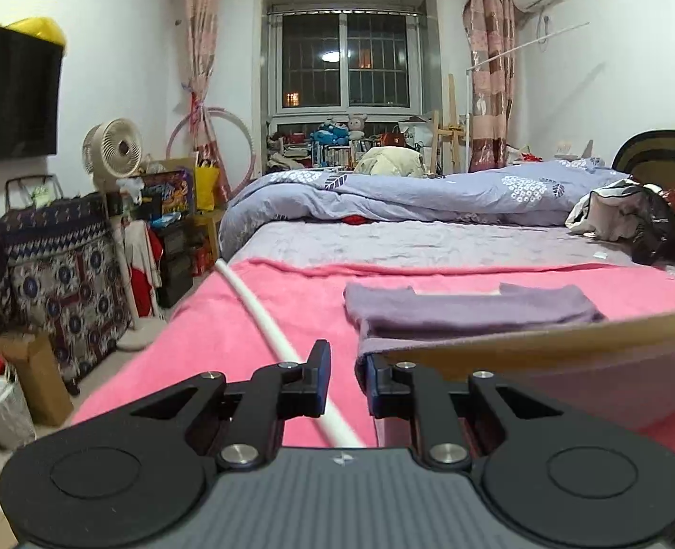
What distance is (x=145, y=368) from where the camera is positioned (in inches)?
12.62

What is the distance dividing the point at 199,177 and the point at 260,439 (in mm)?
2422

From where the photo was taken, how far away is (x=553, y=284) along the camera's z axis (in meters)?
0.64

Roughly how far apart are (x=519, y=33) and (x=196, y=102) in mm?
2722

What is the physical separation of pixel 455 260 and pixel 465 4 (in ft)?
8.75

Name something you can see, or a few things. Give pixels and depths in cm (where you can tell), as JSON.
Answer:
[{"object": "lilac knitted garment", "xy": [468, 309]}, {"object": "barred window", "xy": [344, 67]}, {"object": "flat brown cardboard board", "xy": [558, 342]}, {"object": "bright pink fleece blanket", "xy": [216, 336], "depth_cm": 40.8}]

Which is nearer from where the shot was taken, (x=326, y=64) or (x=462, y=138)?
(x=462, y=138)

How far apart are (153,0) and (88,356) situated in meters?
2.38

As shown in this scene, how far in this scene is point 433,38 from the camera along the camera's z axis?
2.51 meters

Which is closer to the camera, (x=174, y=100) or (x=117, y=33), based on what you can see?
(x=117, y=33)

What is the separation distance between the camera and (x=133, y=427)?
0.06 metres

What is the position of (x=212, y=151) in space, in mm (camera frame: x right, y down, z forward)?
(-930, -905, 2420)

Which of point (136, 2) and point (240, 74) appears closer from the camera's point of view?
point (136, 2)

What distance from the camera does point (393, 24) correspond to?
288.5 centimetres

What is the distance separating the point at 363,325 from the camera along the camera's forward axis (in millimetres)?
411

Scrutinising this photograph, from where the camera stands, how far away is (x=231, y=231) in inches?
47.97

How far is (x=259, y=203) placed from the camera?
46.97 inches

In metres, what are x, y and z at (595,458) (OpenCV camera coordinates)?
(0.049, 0.036, 0.048)
